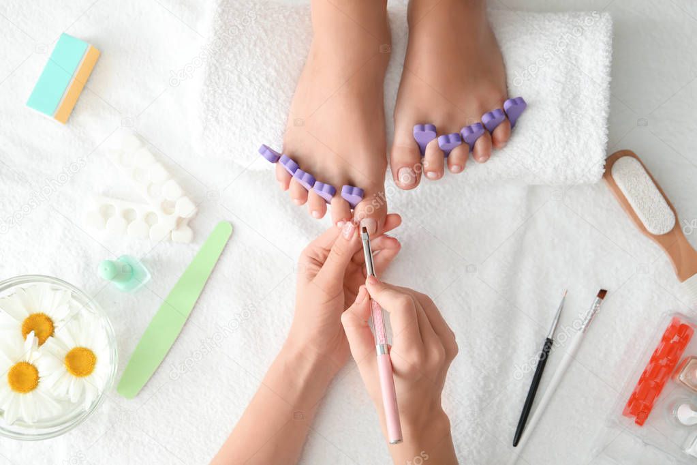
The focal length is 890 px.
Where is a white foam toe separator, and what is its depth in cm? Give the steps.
Location: (156, 193)
Opposite edges: (110, 151), (176, 241)
Size in pixels = √((176 - 110)² + (241 - 151)²) = 112 px
Real size ≈ 10.3 cm
Distance from the camera = focal length × real size / size in pixels = 890 × 10.3 / 112 = 81.8 cm
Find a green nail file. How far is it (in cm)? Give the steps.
Location: (172, 314)
Opposite edges: (123, 395), (228, 222)
Size in pixels = √((228 - 123)² + (395 - 222)²) = 202 px
Real size ≈ 18.5 cm
Distance from the camera = focal length × real size / size in pixels = 890 × 18.5 / 202 = 81.5 cm
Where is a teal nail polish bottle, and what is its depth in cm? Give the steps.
Location: (124, 273)
Opposite edges: (98, 267), (149, 279)
Size in pixels = √((149 - 98)² + (279 - 267)²) = 52 px
Real size ≈ 4.8 cm
Distance from the camera = focal length × real size / size in pixels = 890 × 4.8 / 52 = 82.2 cm
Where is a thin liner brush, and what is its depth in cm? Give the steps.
Location: (538, 374)
Opposite edges: (514, 445), (565, 290)
Size in pixels = √((565 - 514)² + (445 - 290)²) = 163 px
Real size ≈ 14.5 cm
Distance from the camera = focal length × real size / size in pixels = 890 × 14.5 / 163 = 79.2 cm
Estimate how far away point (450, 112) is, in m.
0.778
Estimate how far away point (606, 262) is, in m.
0.808
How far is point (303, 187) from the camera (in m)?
0.780
